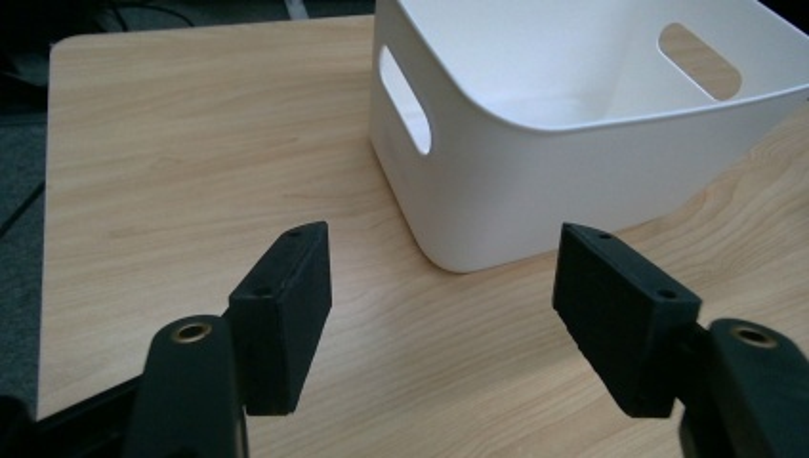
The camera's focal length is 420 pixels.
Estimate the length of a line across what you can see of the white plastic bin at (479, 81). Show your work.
Real size ≈ 25.9 cm
Opposite edges: (371, 135), (762, 135)
Size in pixels = 762 - 371 = 391 px
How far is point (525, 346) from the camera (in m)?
0.279
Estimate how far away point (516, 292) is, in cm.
30.1
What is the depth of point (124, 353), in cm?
23.9
